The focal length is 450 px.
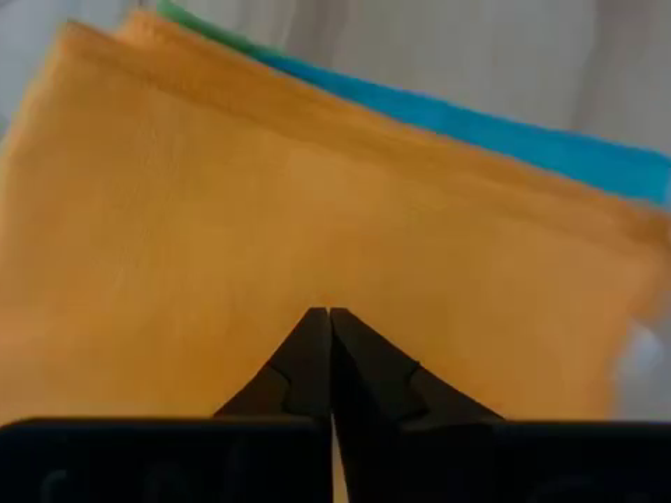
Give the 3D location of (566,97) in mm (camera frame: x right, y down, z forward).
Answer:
(105, -71, 217)

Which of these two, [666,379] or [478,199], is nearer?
[478,199]

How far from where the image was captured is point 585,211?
135 mm

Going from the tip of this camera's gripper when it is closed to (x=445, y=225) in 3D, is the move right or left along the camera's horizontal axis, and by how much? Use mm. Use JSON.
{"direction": "right", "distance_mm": 31}

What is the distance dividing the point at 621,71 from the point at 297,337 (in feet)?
0.70

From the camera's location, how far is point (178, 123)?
12.7 centimetres

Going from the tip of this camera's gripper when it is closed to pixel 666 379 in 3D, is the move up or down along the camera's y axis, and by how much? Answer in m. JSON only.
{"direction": "down", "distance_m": 0.037}

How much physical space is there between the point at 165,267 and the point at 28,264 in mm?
39

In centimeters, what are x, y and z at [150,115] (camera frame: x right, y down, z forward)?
(-5.3, -3.9, 12.5)

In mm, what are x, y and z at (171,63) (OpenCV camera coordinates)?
(-47, -53, 125)

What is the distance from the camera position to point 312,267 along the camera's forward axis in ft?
0.43

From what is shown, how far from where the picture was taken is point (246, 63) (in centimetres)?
12.7

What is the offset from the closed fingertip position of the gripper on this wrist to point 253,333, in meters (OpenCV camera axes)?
(-0.024, 0.003, 0.019)

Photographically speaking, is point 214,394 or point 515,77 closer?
point 214,394

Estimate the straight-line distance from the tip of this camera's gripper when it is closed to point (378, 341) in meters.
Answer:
0.03

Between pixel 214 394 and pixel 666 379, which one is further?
pixel 666 379

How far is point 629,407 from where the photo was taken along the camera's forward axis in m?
0.21

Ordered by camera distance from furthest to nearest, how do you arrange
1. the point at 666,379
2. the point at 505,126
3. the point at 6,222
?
the point at 666,379
the point at 505,126
the point at 6,222

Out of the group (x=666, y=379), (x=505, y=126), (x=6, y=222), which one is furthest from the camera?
(x=666, y=379)

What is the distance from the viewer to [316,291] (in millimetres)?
131

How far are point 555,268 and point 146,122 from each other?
12.5 cm

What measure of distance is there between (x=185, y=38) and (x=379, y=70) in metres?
0.12

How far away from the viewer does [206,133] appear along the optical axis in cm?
12.8

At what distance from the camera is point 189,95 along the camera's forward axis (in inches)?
4.98

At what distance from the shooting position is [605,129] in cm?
21.6

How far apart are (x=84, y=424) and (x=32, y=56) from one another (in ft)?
0.86

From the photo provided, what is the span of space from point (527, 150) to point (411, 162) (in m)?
0.04
